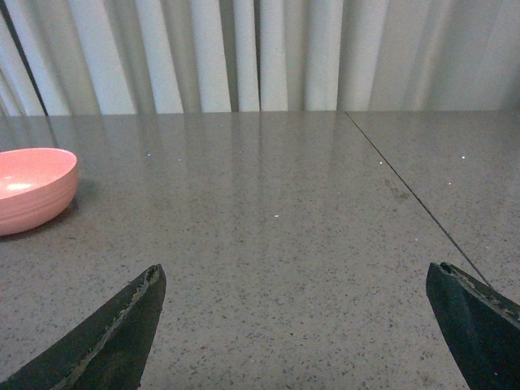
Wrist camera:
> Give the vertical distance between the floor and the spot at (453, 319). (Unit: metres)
0.119 m
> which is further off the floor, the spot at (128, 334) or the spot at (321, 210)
The spot at (128, 334)
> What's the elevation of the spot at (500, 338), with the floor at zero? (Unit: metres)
0.127 m
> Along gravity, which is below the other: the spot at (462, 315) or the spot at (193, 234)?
The spot at (193, 234)
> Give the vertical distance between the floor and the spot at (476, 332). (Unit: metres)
0.123 m
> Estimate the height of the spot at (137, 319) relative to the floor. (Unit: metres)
0.126 m
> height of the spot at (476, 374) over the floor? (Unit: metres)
0.113 m
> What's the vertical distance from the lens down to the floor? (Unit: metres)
0.192 m
